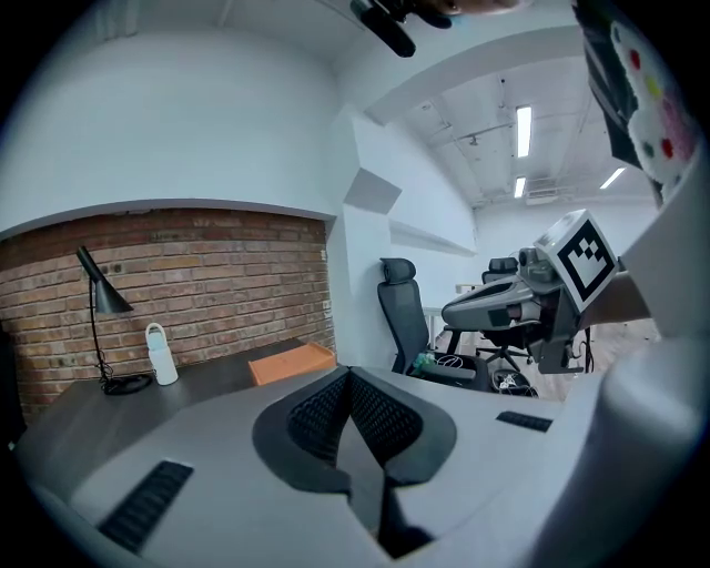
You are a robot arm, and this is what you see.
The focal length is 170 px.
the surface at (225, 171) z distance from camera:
53.3 cm.
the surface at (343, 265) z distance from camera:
96.0 cm.
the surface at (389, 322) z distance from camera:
88.2 cm.
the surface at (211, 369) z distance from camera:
51.5 cm.
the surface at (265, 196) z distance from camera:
66.7 cm.
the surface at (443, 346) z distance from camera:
217.0 cm.
